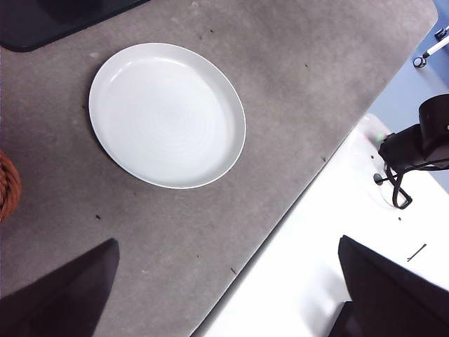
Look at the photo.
To center on the plate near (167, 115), the arm must translate left.
Moving straight along its axis, the tool tip reaches the level of the plate after 28.3 centimeters.
From the fingertips, the distance to the wicker basket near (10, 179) comes to 21.7 centimeters.
